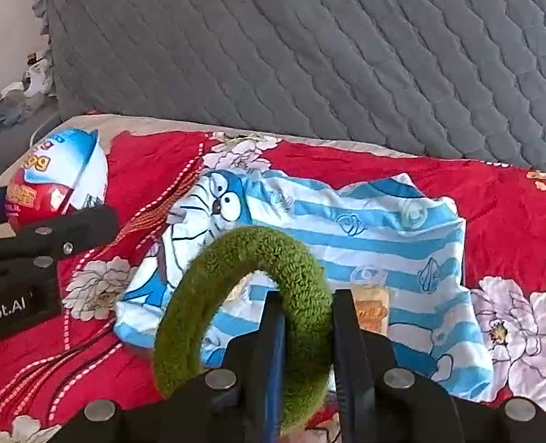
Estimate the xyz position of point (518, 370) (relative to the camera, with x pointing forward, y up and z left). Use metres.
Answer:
(0.286, -0.138, -0.215)

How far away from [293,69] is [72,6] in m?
0.495

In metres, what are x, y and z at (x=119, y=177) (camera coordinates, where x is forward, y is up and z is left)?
(0.555, 0.062, 0.230)

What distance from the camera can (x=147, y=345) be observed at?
32.2 centimetres

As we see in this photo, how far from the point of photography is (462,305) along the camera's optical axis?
29.9cm

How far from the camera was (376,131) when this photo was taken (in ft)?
2.053

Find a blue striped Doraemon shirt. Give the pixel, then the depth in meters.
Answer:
[367, 240], 0.439 meters

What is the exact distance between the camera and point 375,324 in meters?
0.326

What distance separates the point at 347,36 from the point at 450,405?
0.594 m

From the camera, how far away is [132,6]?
61.9 centimetres

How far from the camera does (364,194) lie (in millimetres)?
443

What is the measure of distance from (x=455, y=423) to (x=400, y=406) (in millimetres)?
12

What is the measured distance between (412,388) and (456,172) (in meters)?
0.502

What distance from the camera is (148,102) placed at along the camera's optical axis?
0.722 meters

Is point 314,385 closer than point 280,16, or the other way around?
point 314,385

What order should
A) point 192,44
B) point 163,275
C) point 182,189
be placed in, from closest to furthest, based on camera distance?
1. point 163,275
2. point 182,189
3. point 192,44

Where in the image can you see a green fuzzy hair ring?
(245, 311)

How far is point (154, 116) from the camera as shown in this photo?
2.406 feet

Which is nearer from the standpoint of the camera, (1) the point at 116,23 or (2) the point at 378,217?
(2) the point at 378,217
